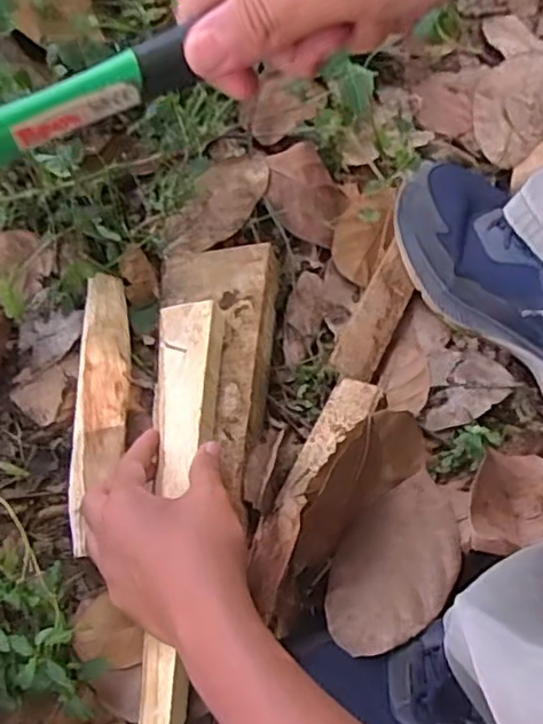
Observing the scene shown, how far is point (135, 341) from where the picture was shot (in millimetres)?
534

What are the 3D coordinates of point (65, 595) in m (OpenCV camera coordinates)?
(-0.138, 0.157, 0.448)

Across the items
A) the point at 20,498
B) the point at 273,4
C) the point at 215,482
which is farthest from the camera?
the point at 20,498

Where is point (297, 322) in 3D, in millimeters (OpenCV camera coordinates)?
(20, -30, 554)

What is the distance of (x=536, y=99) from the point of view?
0.698 meters

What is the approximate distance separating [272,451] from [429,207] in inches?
9.00

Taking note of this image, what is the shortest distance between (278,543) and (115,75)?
267 millimetres

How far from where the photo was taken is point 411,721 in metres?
0.380

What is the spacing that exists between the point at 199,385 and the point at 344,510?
0.415ft

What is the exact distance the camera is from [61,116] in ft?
0.864

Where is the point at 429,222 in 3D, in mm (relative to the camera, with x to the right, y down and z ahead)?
(121, -106, 559)

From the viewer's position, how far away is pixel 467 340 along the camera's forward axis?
57.3cm

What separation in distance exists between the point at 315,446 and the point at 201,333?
0.370ft

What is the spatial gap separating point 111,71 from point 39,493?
12.09 inches

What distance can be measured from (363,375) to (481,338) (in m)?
0.106

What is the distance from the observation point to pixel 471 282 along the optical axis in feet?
1.790

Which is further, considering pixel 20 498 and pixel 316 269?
pixel 316 269

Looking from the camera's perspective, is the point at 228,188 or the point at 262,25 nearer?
the point at 262,25

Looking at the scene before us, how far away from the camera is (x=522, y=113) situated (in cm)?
69.3

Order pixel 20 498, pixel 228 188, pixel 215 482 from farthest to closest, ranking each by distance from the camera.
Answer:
pixel 228 188
pixel 20 498
pixel 215 482

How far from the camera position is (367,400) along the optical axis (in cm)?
49.6

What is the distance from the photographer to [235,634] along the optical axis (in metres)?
0.318

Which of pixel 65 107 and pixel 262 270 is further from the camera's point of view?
pixel 262 270
